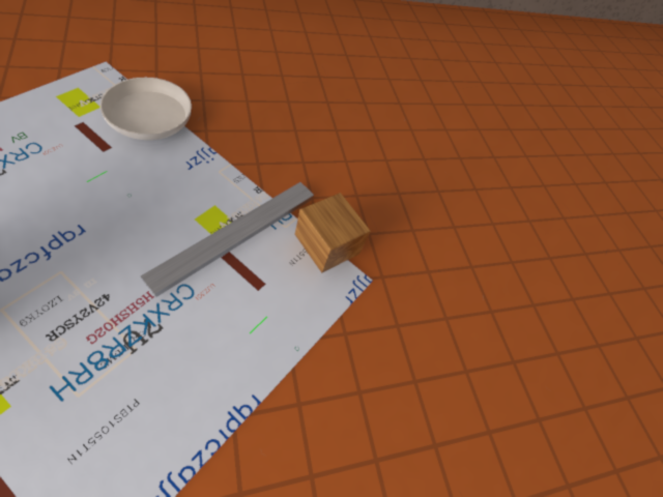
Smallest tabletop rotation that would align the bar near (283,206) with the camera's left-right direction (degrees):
44°
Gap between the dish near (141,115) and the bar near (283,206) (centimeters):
13 cm
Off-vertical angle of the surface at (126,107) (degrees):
90°
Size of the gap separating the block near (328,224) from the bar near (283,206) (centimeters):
2 cm
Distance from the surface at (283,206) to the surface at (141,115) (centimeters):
19 cm
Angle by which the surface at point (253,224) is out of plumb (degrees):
89°
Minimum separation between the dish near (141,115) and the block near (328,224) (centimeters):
17 cm
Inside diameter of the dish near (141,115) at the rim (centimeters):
9 cm
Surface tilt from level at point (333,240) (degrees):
1°
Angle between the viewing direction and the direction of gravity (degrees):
34°
